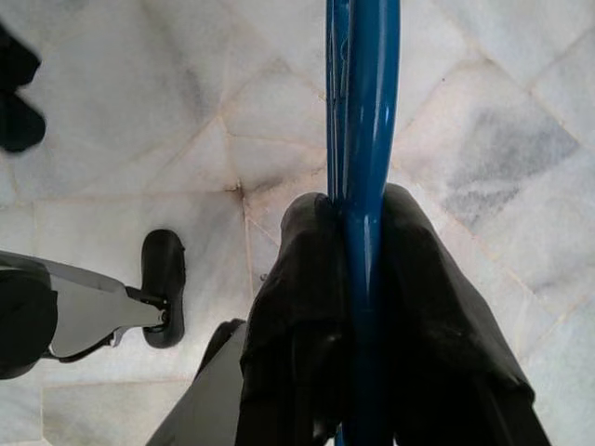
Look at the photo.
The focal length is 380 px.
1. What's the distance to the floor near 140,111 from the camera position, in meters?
0.636
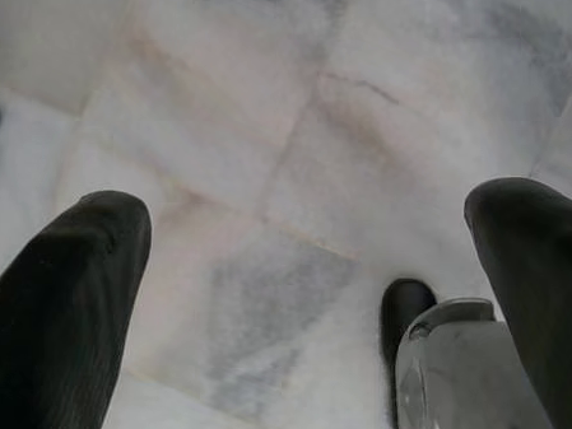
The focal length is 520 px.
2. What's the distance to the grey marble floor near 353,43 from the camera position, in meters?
0.610
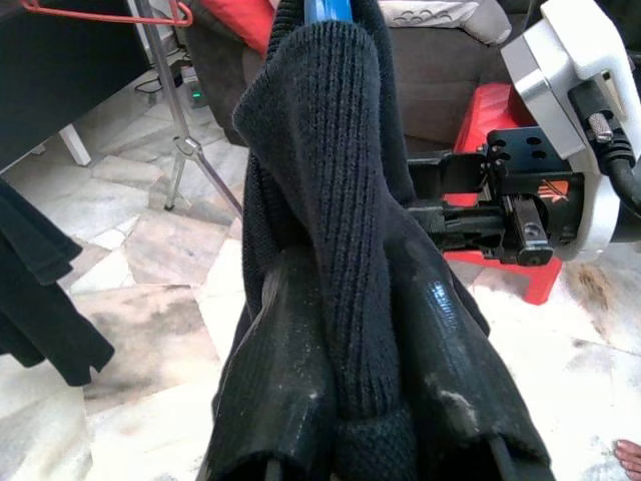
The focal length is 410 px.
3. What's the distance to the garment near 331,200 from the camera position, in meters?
0.060
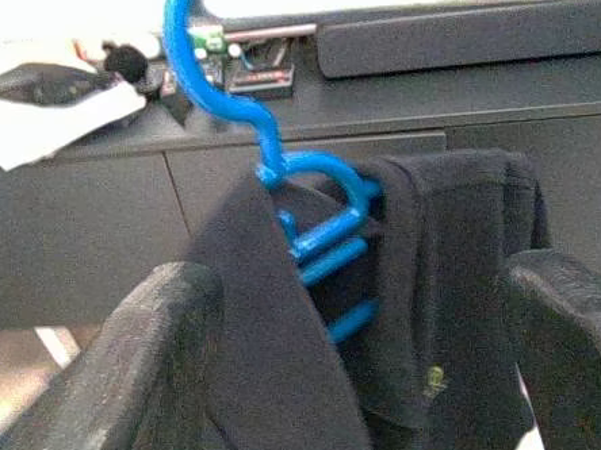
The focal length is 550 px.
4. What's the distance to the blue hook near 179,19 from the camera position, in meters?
0.142
